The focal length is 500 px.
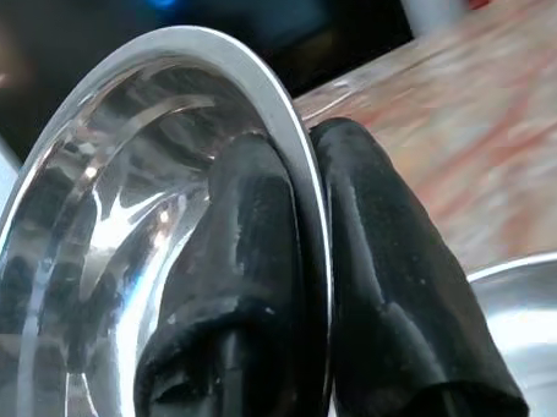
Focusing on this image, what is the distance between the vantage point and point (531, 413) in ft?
0.61

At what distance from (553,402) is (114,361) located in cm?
16.2

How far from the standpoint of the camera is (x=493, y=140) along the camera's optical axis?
0.43 m

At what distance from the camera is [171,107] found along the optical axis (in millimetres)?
143

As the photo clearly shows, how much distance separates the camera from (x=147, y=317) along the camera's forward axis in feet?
0.53

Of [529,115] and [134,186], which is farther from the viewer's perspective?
[529,115]

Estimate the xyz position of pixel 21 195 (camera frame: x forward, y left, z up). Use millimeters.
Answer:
(170, 87, 5)

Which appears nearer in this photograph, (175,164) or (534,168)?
(175,164)

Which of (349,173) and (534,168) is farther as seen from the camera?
(534,168)

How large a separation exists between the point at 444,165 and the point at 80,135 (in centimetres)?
34.2

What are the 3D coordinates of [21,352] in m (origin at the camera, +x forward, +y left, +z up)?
(0.169, 0.087, -0.049)

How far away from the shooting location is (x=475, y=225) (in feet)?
1.09

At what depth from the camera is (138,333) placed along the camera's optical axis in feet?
0.53

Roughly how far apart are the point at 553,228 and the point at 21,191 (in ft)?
0.91

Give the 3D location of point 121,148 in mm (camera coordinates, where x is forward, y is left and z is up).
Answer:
(162, 50, 19)

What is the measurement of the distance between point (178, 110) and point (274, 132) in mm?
67

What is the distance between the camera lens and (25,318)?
172mm

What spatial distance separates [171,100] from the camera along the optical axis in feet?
0.46

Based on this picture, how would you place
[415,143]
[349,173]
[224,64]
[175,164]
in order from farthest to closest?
[415,143], [175,164], [224,64], [349,173]

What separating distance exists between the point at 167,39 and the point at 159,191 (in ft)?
0.18

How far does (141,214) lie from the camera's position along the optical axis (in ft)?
0.55

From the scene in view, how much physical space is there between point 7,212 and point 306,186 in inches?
5.40

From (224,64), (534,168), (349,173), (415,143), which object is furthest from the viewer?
(415,143)
